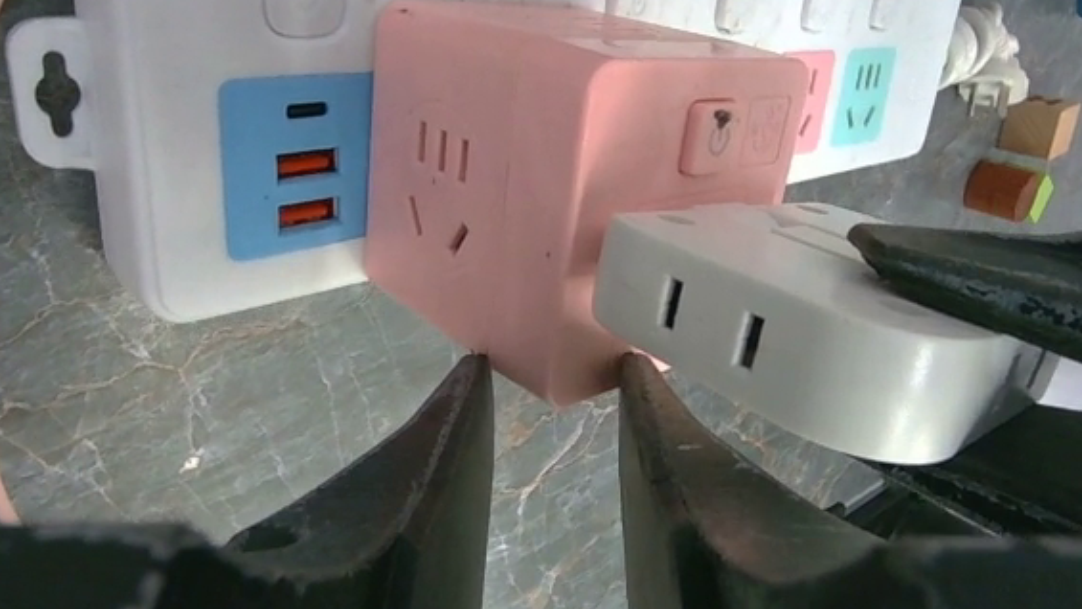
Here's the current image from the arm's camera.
Q: If I'm facing the camera, should I look to my right or left of the pink socket cube at <542, 186> to find the white plug?
A) left
B) right
A: A
Q: Of the two sideways gaps around the white plug, is the gap to the left border the smaller one?
A) yes
B) no
A: B
